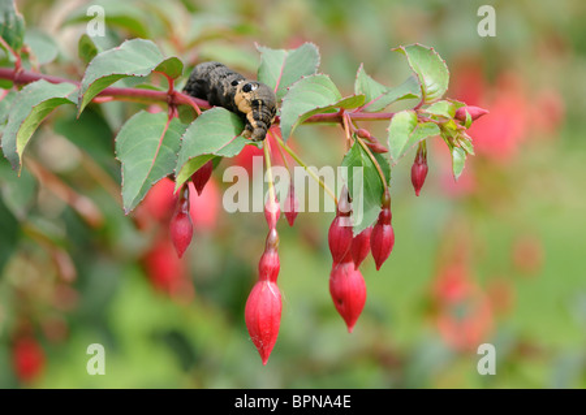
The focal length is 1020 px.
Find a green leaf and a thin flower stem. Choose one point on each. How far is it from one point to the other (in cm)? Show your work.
Green leaf: pixel (146, 154), depth ≈ 31.2 cm
Thin flower stem: pixel (304, 165), depth ≈ 31.0 cm
Offset across the image ≈ 4.8 cm
Depth offset = 31.2 − 31.0 = 0.2 cm
Total distance = √(offset across the image² + depth offset²) = √(4.8² + 0.2²) = 4.8 cm
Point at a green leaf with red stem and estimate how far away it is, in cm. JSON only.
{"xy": [124, 66], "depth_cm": 30.8}
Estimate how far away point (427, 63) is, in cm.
32.3
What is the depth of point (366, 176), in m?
0.311
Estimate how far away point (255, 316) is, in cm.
30.9
